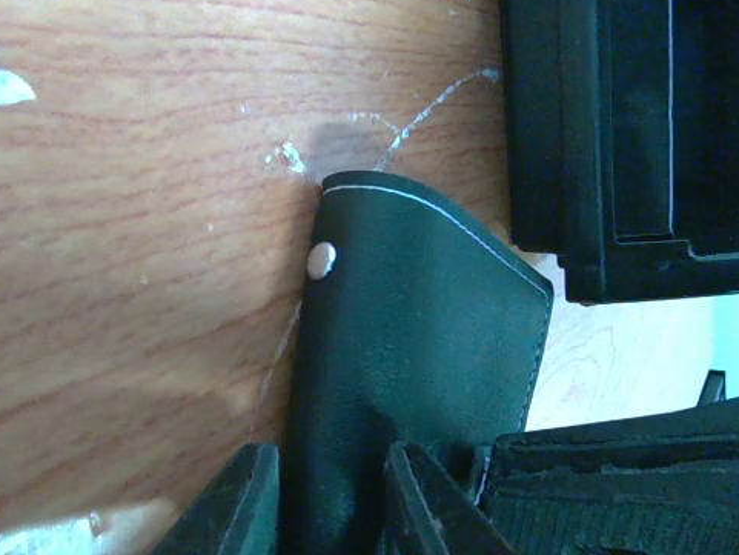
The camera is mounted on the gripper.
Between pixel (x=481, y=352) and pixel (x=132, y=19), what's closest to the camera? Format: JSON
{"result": "pixel (x=132, y=19)"}
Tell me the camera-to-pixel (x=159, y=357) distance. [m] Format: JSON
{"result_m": 0.072}
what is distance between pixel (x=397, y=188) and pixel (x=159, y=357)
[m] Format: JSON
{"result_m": 0.047}
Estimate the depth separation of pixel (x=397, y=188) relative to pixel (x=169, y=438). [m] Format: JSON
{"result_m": 0.024}
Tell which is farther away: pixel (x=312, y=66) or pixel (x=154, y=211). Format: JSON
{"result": "pixel (x=312, y=66)"}
